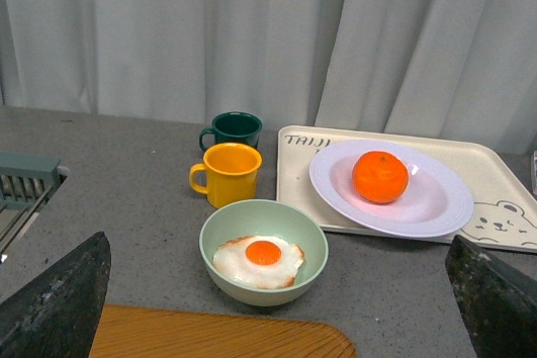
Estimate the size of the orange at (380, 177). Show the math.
Real size ≈ 7.5 cm
Opposite edges: (356, 161), (403, 192)
Size in the image = √((403 − 356)² + (192 − 161)²) = 56 px
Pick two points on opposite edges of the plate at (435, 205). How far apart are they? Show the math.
Real size ≈ 22.8 cm
Opposite edges: (311, 162), (472, 215)
Size in the image = √((472 − 311)² + (215 − 162)²) = 169 px
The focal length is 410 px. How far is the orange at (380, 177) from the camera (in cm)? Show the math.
Distance from the camera = focal length × real size ÷ size in the image = 410 × 7.5 ÷ 56 = 54.9 cm
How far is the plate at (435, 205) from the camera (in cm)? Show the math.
Distance from the camera = focal length × real size ÷ size in the image = 410 × 22.8 ÷ 169 = 55.3 cm
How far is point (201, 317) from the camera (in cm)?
39.3
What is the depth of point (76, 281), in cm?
8.0
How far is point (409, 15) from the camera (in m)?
0.625
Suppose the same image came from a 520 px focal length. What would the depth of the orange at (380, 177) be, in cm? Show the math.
Distance from the camera = focal length × real size ÷ size in the image = 520 × 7.5 ÷ 56 = 69.6 cm
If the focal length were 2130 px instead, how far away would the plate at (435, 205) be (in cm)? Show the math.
Distance from the camera = focal length × real size ÷ size in the image = 2130 × 22.8 ÷ 169 = 287.4 cm
